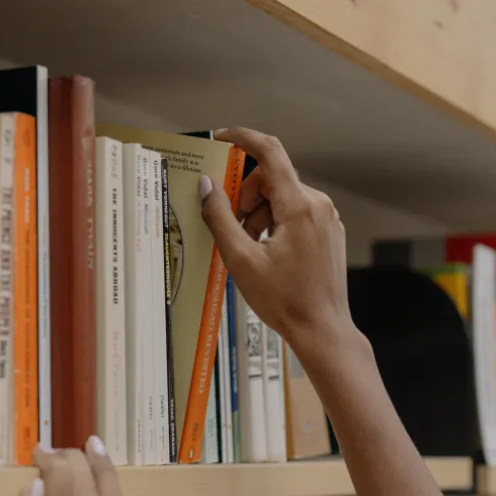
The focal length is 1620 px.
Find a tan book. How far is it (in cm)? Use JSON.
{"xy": [192, 269], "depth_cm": 99.0}
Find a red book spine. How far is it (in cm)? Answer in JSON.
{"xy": [71, 257], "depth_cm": 86.7}
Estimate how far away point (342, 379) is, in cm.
101.5
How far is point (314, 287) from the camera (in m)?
0.997
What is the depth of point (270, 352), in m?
1.072
